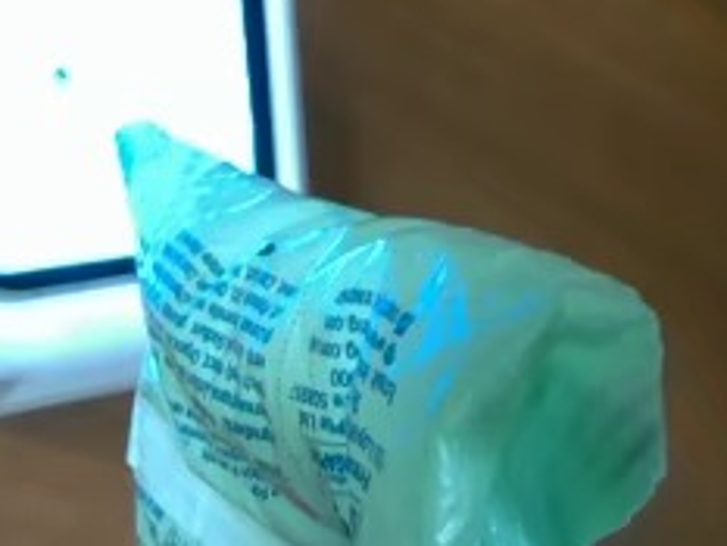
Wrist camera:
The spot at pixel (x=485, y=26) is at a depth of 347mm.
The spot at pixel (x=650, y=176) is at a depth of 368mm.
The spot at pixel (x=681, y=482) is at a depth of 356mm.
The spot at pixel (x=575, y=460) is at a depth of 86mm.
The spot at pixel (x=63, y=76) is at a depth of 212mm.
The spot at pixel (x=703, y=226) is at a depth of 375mm.
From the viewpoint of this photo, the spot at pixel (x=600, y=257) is 354mm away.
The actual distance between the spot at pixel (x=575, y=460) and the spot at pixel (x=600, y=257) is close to 277mm.
